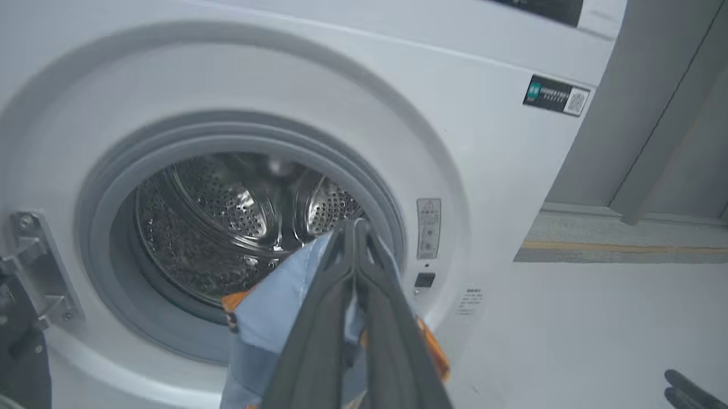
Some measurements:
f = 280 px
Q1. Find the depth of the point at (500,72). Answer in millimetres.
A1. The distance from the camera to the point at (500,72) is 219 millimetres.

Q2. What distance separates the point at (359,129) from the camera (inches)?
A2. The camera sees the point at (359,129) at a depth of 9.2 inches.

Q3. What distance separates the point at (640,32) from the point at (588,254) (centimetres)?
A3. distance from the point at (640,32) to the point at (588,254) is roughly 99.0 centimetres

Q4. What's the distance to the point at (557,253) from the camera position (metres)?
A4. The point at (557,253) appears at a camera distance of 1.228 metres.

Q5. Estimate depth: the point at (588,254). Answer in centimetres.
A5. The range from the camera to the point at (588,254) is 124.8 centimetres.

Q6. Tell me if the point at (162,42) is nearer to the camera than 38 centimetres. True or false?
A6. True.

